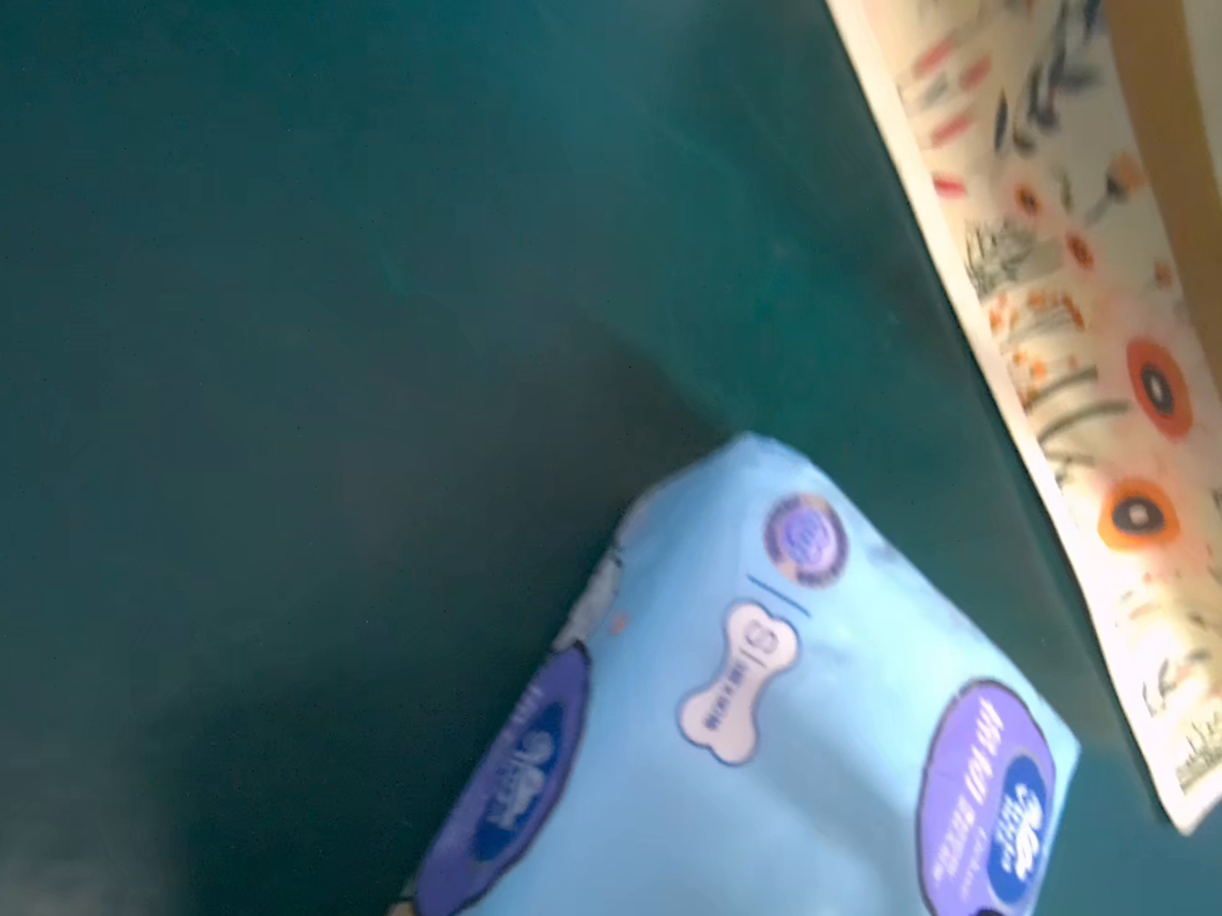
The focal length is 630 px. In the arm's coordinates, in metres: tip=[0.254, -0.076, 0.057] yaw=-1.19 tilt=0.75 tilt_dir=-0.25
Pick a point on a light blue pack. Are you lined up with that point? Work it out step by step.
Light blue pack: at (773, 773)
Going straight down, the gripper lands at: (658, 900)
Error right in the image ≈ 0.013 m
Error up in the image ≈ 0.019 m
Image right, in the arm's axes = (cos(yaw), sin(yaw)) = (cos(-1.19), sin(-1.19)) = (0.372, -0.928)
Image up, in the arm's axes = (-sin(yaw), cos(yaw)) = (0.928, 0.372)
Move = error right × image right + error up × image up = 0.013 × (0.372, -0.928) + 0.019 × (0.928, 0.372) = (0.022, -0.005) m
New position = tip + move = (0.254, -0.076) + (0.022, -0.005) = (0.276, -0.081) m
Length of the move = √(0.022² + (-0.005)²) = 0.023 m
Lined up (within 0.02 m)? 0.023 ≥ 0.02, so no
